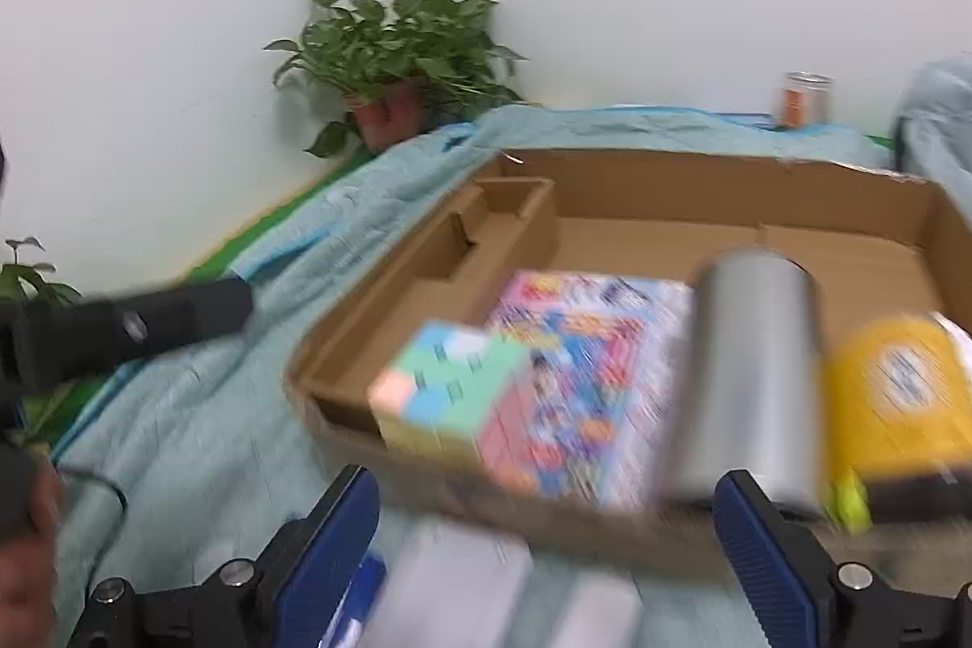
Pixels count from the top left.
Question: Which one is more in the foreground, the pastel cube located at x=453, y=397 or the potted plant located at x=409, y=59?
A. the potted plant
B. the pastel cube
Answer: B

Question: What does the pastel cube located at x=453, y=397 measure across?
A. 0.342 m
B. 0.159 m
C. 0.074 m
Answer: C

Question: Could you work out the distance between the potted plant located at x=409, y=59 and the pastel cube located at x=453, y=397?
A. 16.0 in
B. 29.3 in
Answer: B

